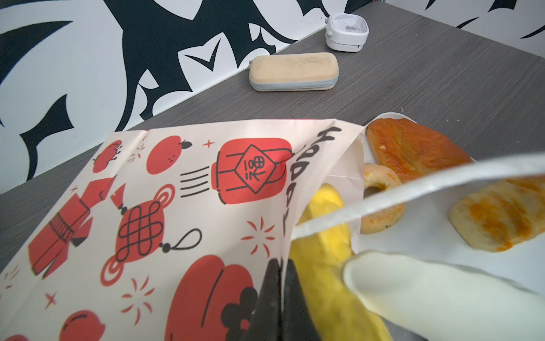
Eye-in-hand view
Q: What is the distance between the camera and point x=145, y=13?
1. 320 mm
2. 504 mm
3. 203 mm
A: 1.
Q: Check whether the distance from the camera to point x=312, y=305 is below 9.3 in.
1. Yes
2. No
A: 1.
